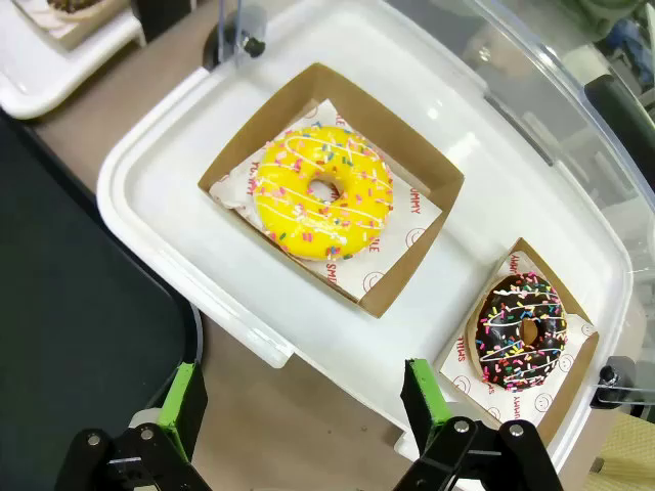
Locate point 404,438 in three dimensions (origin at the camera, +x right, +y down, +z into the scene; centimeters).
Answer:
(5.3, 12.8, 22.9)

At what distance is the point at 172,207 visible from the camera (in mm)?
234

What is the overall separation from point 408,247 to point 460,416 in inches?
6.55

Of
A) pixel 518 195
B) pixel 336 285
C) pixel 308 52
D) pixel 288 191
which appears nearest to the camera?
pixel 288 191

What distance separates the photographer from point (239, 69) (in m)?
0.251

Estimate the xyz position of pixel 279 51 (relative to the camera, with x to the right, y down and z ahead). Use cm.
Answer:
(-4.0, -17.0, 27.9)

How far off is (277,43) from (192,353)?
0.817 feet

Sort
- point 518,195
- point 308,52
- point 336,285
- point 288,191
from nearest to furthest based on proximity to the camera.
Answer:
point 288,191
point 336,285
point 308,52
point 518,195

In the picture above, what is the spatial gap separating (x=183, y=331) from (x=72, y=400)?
102 mm

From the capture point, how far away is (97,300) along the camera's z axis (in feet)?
0.714

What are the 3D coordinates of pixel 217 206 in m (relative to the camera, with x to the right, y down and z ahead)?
(-0.076, -0.032, 0.245)

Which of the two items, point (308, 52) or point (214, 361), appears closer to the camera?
point (214, 361)

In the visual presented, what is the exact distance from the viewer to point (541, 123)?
0.300m

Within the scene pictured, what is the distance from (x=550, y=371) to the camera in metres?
0.247

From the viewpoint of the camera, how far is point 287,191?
0.731ft

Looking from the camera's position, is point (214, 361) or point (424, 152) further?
point (424, 152)

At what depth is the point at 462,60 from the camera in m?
0.298

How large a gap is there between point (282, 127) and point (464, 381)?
0.766 feet

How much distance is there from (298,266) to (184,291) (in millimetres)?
79

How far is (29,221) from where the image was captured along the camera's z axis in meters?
0.211

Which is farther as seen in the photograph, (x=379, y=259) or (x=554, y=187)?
(x=554, y=187)

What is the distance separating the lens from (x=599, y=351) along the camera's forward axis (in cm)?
28.7

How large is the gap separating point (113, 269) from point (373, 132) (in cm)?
21.4
